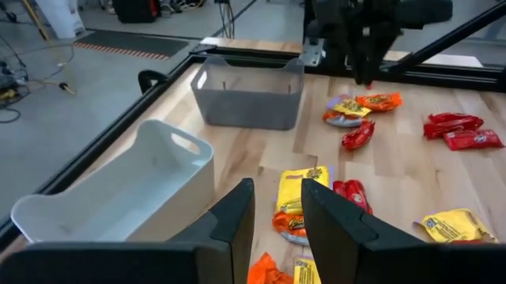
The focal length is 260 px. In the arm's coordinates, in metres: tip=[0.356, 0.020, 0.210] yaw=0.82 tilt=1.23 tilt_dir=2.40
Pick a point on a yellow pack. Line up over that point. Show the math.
Yellow pack: at (452, 225)
Where the gripper would land: below the picture
Offset right in the picture ~ 0.221 m
Offset up in the picture ~ 0.099 m
Picture right, in the arm's axes = (cos(yaw), sin(yaw)) = (cos(0.82), sin(0.82)) = (0.682, 0.731)
Picture up, in the arm's axes = (-sin(yaw), cos(yaw)) = (-0.731, 0.682)
Move = offset right * picture right + offset up * picture up = 0.221 * (0.682, 0.731) + 0.099 * (-0.731, 0.682) = (0.078, 0.229) m
New position = tip + move = (0.356, 0.020) + (0.078, 0.229) = (0.434, 0.249) m
Distance to move = sqrt(0.078**2 + 0.229**2) = 0.242 m
Lined up before moving (within 0.02 m)? 0.242 >= 0.02, so no
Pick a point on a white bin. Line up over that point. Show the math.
White bin: at (146, 194)
Where the gripper would land: below the picture
Offset right in the picture ~ -0.173 m
Offset up in the picture ~ 0.168 m
Picture right, in the arm's axes = (cos(yaw), sin(yaw)) = (cos(0.82), sin(0.82)) = (0.682, 0.731)
Picture up, in the arm's axes = (-sin(yaw), cos(yaw)) = (-0.731, 0.682)
Move = offset right * picture right + offset up * picture up = -0.173 * (0.682, 0.731) + 0.168 * (-0.731, 0.682) = (-0.241, -0.012) m
New position = tip + move = (0.356, 0.020) + (-0.241, -0.012) = (0.115, 0.008) m
Distance to move = sqrt((-0.241)**2 + (-0.012)**2) = 0.241 m
Lined up before moving (within 0.02 m)? 0.241 >= 0.02, so no
